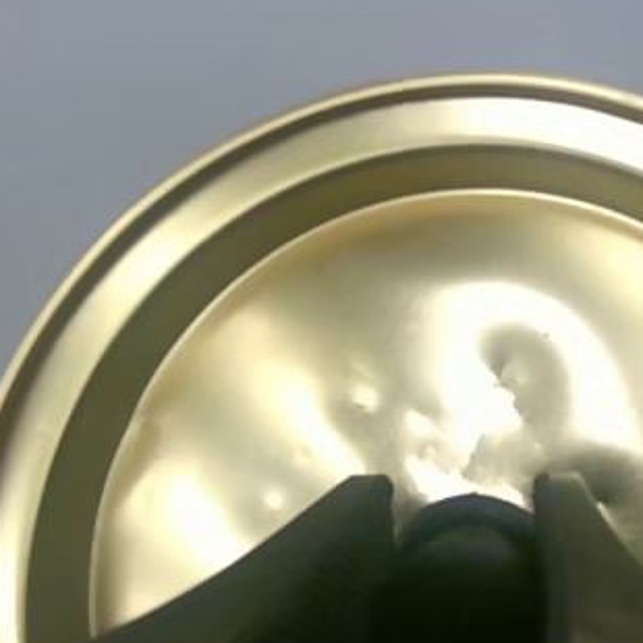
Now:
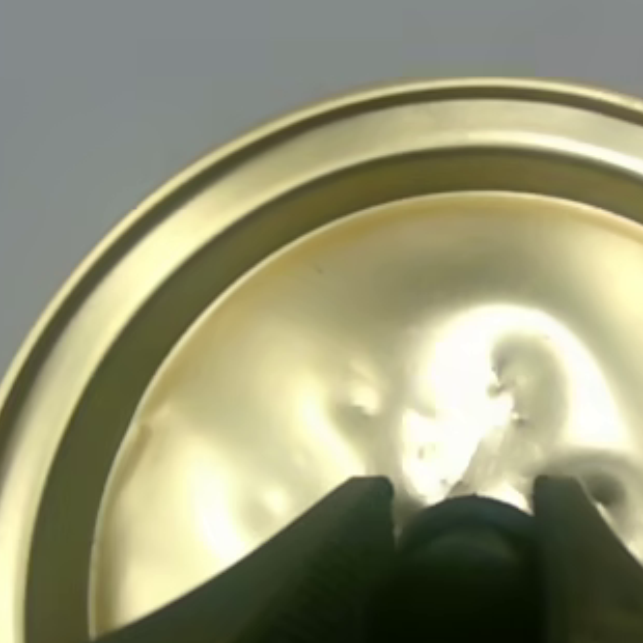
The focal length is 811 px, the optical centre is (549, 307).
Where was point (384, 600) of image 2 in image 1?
on the gripper
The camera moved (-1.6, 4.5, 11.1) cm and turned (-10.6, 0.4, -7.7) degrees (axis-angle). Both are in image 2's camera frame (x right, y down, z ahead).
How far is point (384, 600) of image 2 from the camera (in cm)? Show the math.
Match in image 1: it moves with the camera, so can't triangulate
Depth ≈ 11.2 cm
